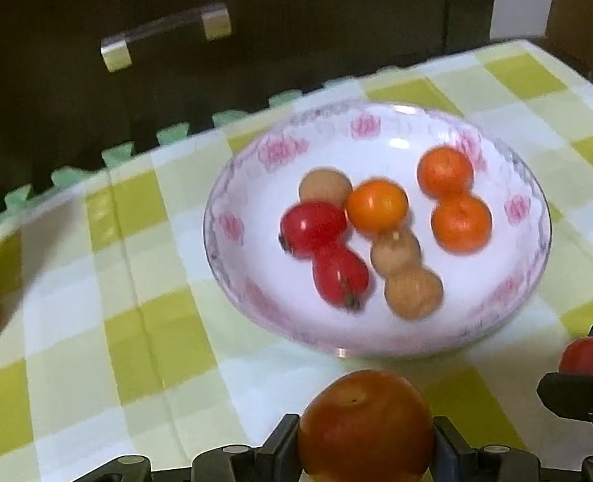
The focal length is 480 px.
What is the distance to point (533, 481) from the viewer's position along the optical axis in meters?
0.076

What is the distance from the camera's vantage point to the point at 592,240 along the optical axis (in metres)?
0.257

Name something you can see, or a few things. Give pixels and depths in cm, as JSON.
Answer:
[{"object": "big tomato", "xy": [366, 437], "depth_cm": 11.8}]

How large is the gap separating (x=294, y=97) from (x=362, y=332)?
0.226 meters

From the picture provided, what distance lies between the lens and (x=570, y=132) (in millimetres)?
323

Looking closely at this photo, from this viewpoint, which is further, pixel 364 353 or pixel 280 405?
pixel 280 405

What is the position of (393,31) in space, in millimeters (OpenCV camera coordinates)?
(74, -177, 373)

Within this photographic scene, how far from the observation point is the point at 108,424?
0.717 feet

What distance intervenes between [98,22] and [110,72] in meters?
0.041

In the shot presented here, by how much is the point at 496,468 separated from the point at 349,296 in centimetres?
13.5

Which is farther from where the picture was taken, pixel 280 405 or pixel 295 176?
pixel 295 176

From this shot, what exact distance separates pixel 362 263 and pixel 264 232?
6.6 centimetres

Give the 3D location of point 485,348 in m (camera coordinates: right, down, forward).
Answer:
(0.093, 0.052, 0.223)

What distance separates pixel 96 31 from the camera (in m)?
0.301

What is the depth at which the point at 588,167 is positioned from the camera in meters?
0.298

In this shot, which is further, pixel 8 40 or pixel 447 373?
pixel 8 40

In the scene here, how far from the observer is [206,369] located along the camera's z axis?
234mm

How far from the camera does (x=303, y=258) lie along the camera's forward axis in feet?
0.867
